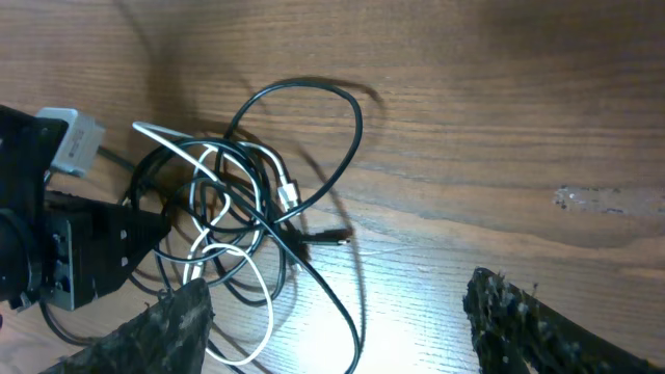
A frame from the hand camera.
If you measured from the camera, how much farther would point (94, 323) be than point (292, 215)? 10.3 cm
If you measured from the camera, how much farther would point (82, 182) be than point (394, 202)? 10.2 cm
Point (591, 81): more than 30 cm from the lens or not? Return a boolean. False
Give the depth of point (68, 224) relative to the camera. 20.6 cm
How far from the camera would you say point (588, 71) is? 20.9 cm
